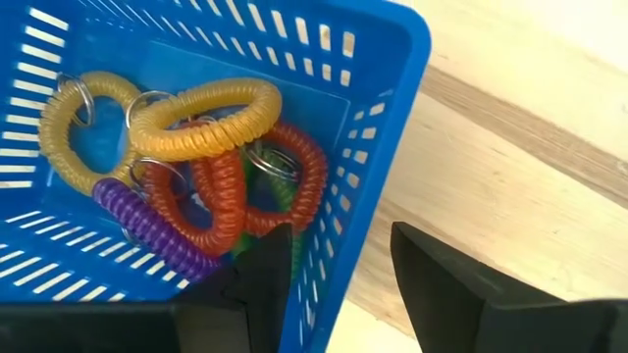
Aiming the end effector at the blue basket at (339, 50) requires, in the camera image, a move up.
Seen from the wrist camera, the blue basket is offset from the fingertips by 0.3 cm to the left.
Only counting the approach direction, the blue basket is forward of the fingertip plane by 0.9 cm.
